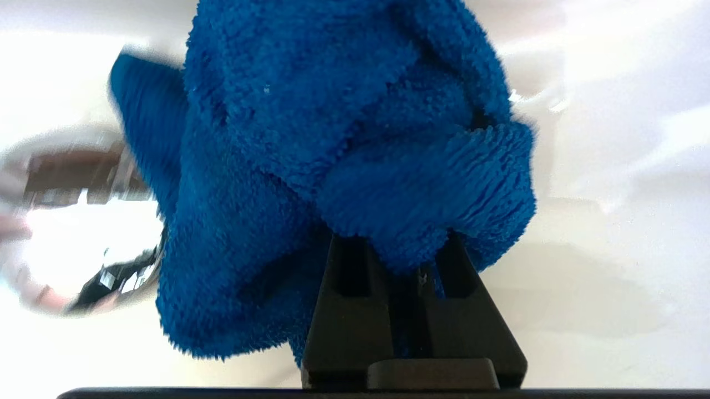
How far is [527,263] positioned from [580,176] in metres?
0.044

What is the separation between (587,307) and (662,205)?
2.02 inches

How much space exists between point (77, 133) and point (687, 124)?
24.8 centimetres

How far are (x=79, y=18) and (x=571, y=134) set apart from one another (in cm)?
21.9

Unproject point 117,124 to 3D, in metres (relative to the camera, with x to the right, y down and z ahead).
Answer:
(-0.102, -0.034, 0.153)

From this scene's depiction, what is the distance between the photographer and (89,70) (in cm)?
16.0

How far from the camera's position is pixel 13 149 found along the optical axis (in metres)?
0.160

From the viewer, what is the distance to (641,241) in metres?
0.148

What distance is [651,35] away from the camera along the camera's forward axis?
13.7cm

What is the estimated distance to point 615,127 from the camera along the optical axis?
147 mm

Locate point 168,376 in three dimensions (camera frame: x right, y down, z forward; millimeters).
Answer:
(-88, 81, 168)

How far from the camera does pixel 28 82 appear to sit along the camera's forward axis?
15.9 centimetres

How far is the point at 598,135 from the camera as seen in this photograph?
0.490ft

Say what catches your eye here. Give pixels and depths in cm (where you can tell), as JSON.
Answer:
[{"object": "sink basin", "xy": [609, 166], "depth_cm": 15.0}, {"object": "chrome drain plug", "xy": [71, 222]}, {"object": "towel", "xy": [333, 138]}]

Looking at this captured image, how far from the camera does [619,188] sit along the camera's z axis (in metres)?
0.150
